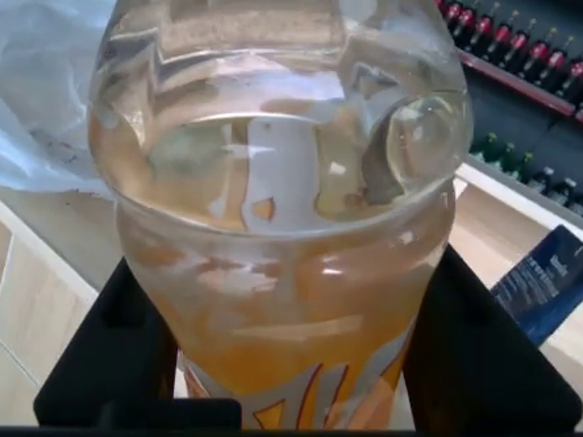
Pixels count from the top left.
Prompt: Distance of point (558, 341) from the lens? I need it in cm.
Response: It's about 64.7 centimetres away.

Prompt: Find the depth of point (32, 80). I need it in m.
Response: Somewhere near 0.499 metres.

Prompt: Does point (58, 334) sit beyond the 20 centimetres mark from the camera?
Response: yes

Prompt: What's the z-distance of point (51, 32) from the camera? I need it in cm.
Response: It's about 49.0 centimetres away.

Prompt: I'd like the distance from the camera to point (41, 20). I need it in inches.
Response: About 18.6 inches.

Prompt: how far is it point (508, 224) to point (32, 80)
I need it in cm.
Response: They're about 66.3 centimetres apart.

